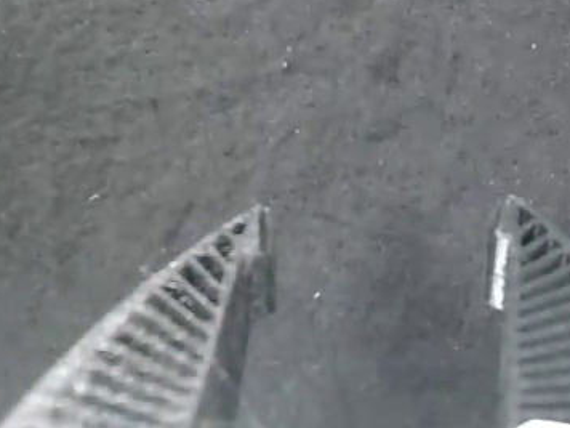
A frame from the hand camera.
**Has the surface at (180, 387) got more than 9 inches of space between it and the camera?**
No

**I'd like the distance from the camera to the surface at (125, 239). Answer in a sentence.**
Judging by eye, the surface at (125, 239) is 6.4 inches from the camera.

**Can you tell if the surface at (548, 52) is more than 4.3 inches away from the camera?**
Yes

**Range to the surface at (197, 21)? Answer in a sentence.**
In camera coordinates, the surface at (197, 21) has a depth of 6.7 inches.

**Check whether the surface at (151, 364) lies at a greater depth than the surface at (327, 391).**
No

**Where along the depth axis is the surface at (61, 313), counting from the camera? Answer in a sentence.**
From where the picture was taken, the surface at (61, 313) is about 6.3 inches away.

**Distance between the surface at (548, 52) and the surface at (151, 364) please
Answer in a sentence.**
As the crow flies, the surface at (548, 52) to the surface at (151, 364) is 4.6 inches.

